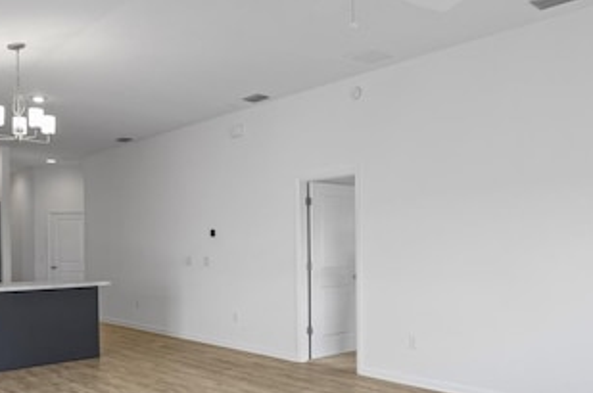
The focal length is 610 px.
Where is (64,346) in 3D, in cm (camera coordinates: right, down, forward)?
(-256, 166, 667)

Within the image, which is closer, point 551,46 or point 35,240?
point 551,46

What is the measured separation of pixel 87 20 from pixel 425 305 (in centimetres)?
351

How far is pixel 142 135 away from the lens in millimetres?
8741

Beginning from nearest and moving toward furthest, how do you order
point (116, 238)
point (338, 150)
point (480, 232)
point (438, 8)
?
point (438, 8), point (480, 232), point (338, 150), point (116, 238)

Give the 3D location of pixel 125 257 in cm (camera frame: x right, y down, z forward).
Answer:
(-265, 97, 949)

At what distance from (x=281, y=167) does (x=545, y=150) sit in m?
3.02

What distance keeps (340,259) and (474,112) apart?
2.55 meters

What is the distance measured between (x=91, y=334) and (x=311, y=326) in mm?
2515

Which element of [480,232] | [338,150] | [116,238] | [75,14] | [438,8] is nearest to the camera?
[438,8]

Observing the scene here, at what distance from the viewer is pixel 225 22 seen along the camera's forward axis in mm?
4469

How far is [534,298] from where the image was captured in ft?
15.1

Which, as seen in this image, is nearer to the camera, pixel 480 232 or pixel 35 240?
pixel 480 232

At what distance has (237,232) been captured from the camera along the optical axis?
7388 millimetres

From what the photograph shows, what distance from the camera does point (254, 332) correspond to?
7.11 m

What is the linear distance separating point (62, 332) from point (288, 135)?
3308 mm

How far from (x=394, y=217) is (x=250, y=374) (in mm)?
2101

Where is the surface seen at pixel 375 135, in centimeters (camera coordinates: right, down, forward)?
(75, -57, 587)

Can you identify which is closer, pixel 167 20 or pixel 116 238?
pixel 167 20

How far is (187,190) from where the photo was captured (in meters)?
8.23

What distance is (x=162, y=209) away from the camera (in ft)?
28.5

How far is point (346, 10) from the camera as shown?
4370mm

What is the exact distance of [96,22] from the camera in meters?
4.30
